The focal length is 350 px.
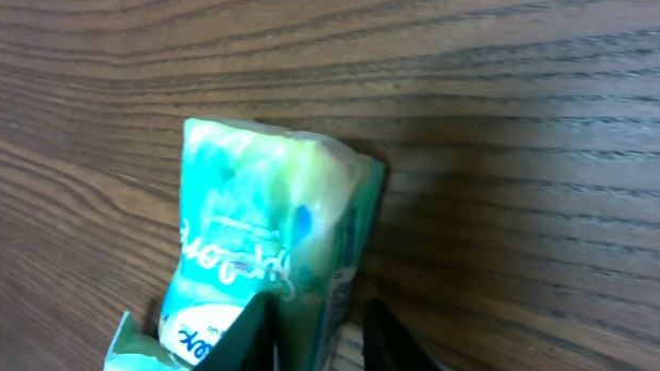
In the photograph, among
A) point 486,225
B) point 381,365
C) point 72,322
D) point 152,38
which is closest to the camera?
point 381,365

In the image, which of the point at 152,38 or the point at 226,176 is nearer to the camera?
the point at 226,176

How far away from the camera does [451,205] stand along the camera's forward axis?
0.09 meters

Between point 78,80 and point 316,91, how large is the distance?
11.9 centimetres

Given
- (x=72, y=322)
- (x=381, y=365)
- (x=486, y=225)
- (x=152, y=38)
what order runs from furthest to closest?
1. (x=72, y=322)
2. (x=152, y=38)
3. (x=486, y=225)
4. (x=381, y=365)

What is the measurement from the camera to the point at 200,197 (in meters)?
0.09

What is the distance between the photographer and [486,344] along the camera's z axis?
0.09 m

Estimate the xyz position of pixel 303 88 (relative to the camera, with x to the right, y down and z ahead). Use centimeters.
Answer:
(-0.8, -3.1, 11.0)

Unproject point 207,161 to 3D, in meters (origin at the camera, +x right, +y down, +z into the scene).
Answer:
(-0.031, -0.006, 0.088)

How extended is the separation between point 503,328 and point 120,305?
0.484ft

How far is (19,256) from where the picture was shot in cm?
17.8

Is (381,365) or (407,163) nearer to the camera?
(381,365)

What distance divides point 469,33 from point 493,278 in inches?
2.51

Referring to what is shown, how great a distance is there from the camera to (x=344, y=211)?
8.2 cm

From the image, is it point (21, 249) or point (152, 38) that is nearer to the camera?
point (152, 38)

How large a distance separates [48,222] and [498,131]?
0.20 meters

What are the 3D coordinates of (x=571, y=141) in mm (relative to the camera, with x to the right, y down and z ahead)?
(57, -11, 82)

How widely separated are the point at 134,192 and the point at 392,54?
0.376ft

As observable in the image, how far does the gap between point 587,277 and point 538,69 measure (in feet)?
0.17

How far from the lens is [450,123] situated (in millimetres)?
93

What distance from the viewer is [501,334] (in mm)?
89

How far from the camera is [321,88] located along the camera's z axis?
0.11m

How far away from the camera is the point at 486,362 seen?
91 millimetres
